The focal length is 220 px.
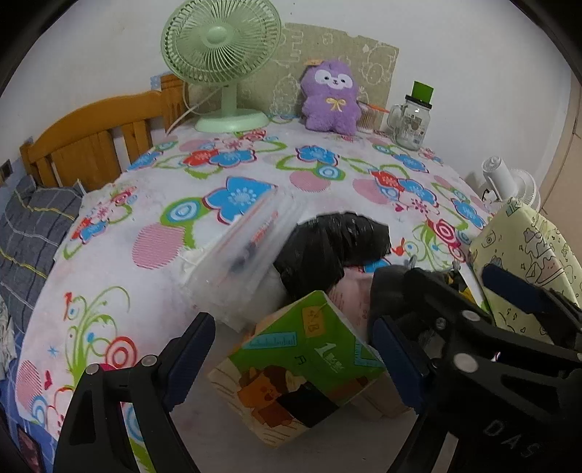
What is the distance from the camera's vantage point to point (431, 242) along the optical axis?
0.739 feet

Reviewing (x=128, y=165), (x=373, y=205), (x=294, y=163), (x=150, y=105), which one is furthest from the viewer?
(x=128, y=165)

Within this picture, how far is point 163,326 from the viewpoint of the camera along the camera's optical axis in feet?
0.435

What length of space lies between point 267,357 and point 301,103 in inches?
24.36

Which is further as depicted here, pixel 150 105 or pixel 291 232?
pixel 150 105

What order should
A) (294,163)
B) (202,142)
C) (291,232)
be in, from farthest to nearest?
(202,142), (294,163), (291,232)

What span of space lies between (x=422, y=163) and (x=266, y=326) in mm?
503

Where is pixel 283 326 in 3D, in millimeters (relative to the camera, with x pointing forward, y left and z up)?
(95, 4, -32)

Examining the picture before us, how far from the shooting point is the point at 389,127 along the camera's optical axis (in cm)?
50.7

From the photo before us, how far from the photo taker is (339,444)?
0.308 ft

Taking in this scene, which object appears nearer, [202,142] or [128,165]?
[202,142]

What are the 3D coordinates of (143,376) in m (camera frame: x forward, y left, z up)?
(0.056, 0.052, -0.042)

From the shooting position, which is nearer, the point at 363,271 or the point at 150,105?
the point at 363,271

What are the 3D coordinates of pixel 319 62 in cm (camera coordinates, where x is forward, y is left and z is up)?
(39.4, -6.4, 46.8)

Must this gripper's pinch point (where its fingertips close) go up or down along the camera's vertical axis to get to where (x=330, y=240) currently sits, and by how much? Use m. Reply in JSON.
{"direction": "up", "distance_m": 0.044}

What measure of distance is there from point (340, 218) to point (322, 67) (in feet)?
1.594

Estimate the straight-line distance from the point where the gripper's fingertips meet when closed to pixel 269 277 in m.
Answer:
0.025

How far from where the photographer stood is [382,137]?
1.634 ft

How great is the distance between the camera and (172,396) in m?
0.058

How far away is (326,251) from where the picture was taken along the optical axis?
132 mm

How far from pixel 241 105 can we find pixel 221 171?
373 millimetres

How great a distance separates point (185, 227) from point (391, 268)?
183mm

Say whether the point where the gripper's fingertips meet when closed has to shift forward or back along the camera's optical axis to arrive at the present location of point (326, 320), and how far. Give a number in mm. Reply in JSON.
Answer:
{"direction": "back", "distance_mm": 37}

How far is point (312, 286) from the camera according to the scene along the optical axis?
0.442 ft

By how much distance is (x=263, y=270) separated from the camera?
0.131 m

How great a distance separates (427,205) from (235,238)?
11.22 inches

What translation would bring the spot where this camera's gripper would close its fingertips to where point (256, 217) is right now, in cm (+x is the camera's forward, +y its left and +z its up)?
(1.2, 2.3, 5.8)
